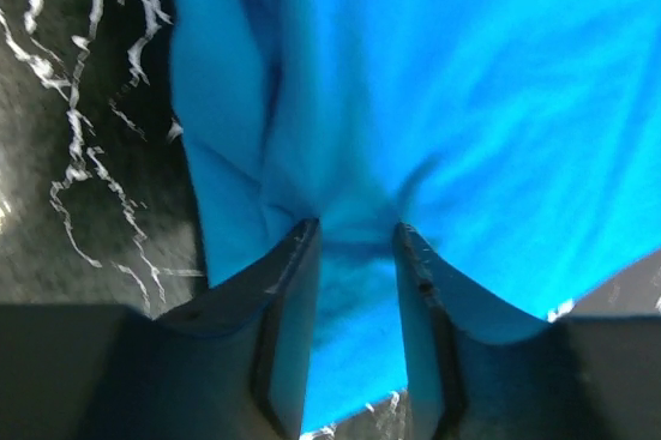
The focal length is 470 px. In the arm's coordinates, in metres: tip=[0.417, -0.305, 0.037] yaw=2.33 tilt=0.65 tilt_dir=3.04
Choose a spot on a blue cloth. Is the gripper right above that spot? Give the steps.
Blue cloth: at (474, 61)
Spot straight below the gripper: (357, 234)
Gap right in the image ≈ 0.045 m
Gap up in the image ≈ 0.049 m
Image right, in the arm's axes = (cos(yaw), sin(yaw)) = (cos(2.33), sin(2.33)) = (-0.688, 0.725)
Image up, in the arm's axes = (-sin(yaw), cos(yaw)) = (-0.725, -0.688)
Move = gap right · image right + gap up · image up = 0.045 · (-0.688, 0.725) + 0.049 · (-0.725, -0.688) = (-0.066, -0.001) m
New position = tip + move = (0.417, -0.305) + (-0.066, -0.001) = (0.351, -0.306) m
Length of the move = √((-0.066)² + (-0.001)²) = 0.066 m
Lined up (within 0.02 m)? 0.066 ≥ 0.02, so no
